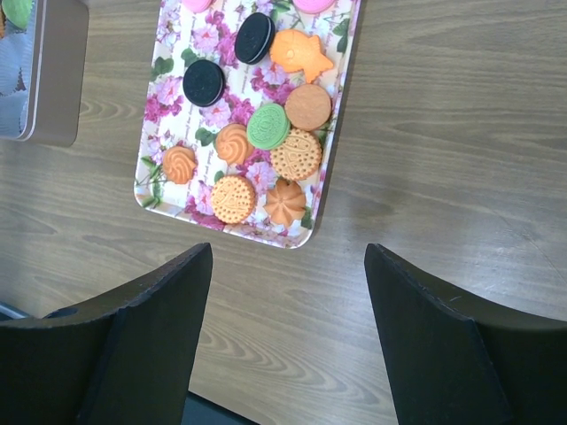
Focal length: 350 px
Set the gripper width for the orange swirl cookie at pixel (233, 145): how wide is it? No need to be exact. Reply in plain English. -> My estimate is 0.03 metres.
